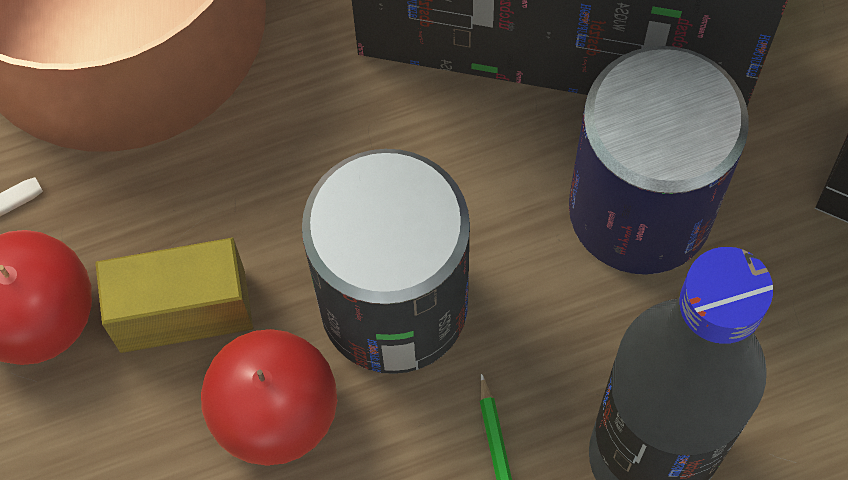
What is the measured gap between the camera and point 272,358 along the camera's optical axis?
712 mm

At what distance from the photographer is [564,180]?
31.75 inches

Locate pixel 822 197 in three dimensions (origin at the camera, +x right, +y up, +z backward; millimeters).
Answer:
(201, 21, -783)

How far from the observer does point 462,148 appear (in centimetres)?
81.4

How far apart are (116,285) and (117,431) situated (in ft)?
0.25

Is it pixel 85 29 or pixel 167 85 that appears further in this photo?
pixel 85 29

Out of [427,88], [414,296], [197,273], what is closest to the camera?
[414,296]

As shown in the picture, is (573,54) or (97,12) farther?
(97,12)

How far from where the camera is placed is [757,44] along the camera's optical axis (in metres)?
0.74

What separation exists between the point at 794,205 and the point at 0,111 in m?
0.42

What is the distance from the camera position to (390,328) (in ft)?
2.30

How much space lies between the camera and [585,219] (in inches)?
29.94

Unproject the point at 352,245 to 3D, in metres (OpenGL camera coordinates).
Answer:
(-0.031, -0.002, -0.676)

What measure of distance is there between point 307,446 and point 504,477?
9.6 cm

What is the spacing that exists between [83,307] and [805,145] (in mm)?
378

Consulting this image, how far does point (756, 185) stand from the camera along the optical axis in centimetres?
80.3

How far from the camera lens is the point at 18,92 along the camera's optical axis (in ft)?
2.51

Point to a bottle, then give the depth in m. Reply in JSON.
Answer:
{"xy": [686, 375], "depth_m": 0.583}
